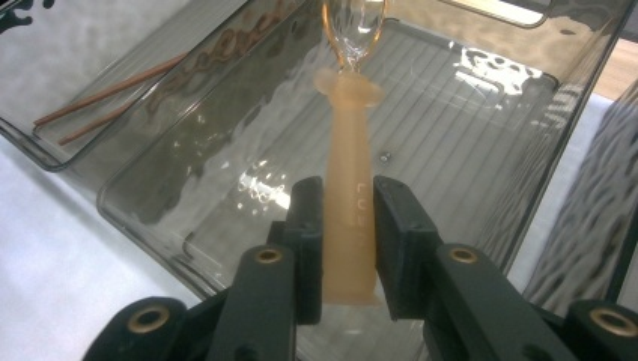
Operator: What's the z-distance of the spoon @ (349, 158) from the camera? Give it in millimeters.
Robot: Approximately 91 millimeters.
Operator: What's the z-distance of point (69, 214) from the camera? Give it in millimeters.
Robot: Approximately 228 millimeters.
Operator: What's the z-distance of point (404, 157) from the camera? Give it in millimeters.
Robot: Approximately 224 millimeters.
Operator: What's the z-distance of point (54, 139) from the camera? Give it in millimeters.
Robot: Approximately 255 millimeters.
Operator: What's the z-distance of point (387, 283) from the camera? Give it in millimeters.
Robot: Approximately 78 millimeters.
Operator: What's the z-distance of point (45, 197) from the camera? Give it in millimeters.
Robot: Approximately 236 millimeters.
